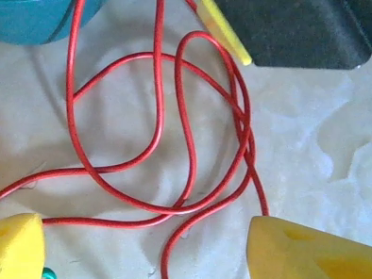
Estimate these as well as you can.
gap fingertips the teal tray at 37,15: 94 mm
